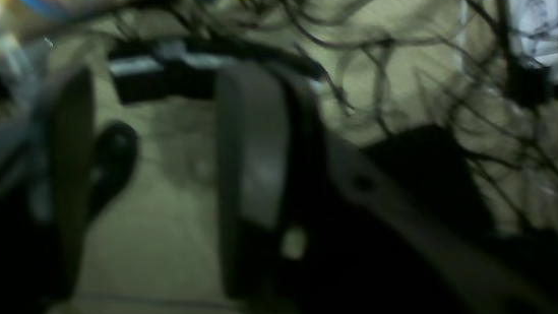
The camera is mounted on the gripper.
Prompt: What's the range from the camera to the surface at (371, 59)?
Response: 973 mm

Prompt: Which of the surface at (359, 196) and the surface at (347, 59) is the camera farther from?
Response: the surface at (347, 59)

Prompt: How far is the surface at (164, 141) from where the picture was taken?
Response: 1063 mm

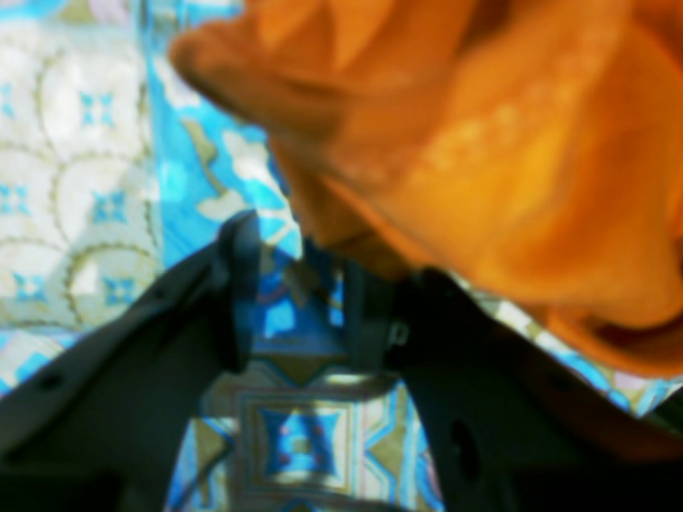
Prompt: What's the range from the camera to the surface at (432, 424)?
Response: 87 mm

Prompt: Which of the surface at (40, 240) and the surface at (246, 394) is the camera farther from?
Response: the surface at (246, 394)

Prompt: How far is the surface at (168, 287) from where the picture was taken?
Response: 84 mm

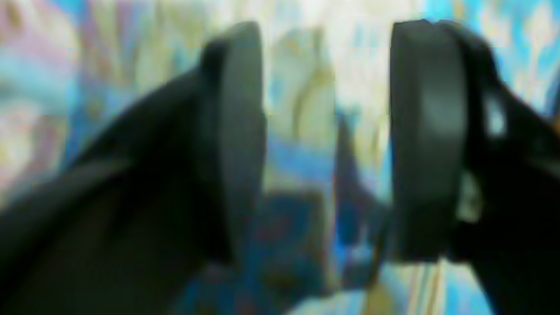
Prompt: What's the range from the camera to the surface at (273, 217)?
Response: 195 mm

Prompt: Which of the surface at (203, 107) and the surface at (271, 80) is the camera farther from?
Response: the surface at (271, 80)

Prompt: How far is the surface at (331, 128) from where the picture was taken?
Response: 194 mm

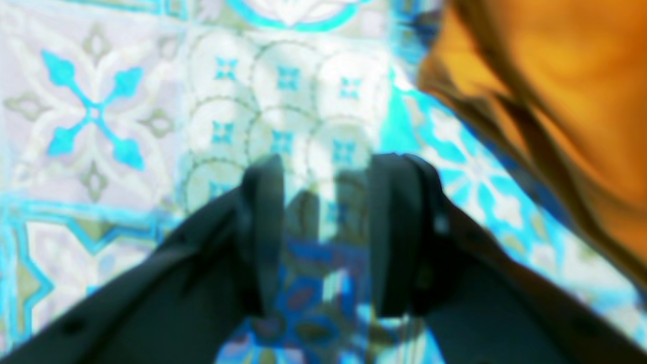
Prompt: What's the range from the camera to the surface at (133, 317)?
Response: 63 mm

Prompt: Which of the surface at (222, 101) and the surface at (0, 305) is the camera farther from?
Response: the surface at (0, 305)

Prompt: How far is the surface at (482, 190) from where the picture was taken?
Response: 167 mm

